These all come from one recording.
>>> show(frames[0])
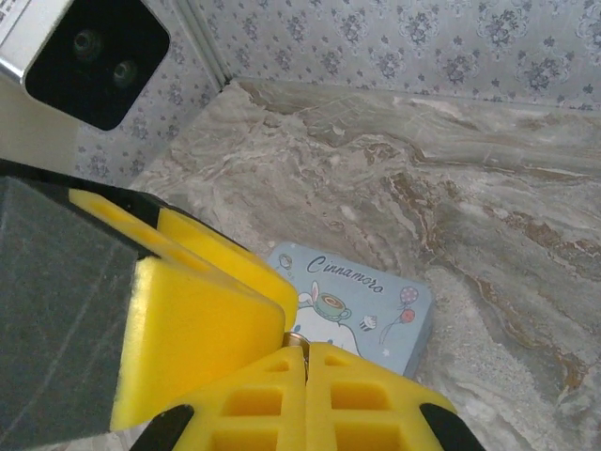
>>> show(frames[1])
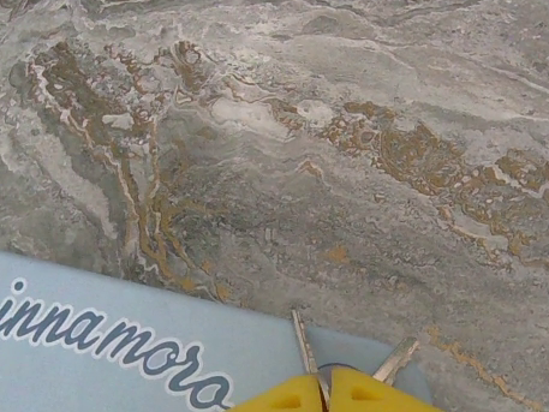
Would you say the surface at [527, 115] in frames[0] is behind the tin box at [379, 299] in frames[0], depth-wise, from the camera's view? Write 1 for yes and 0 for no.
1
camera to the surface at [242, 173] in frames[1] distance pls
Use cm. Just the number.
20.6
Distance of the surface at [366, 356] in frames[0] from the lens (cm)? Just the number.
30.9
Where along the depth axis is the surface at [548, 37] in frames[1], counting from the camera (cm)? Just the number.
19.8
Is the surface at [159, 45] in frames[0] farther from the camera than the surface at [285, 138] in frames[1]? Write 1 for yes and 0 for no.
0
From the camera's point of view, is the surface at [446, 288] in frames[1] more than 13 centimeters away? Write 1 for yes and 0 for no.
1
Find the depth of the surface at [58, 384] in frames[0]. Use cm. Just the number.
7.1
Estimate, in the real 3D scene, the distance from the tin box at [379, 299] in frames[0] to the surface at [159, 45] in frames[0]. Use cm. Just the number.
27.3
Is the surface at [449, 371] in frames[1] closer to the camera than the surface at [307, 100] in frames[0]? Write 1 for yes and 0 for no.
1
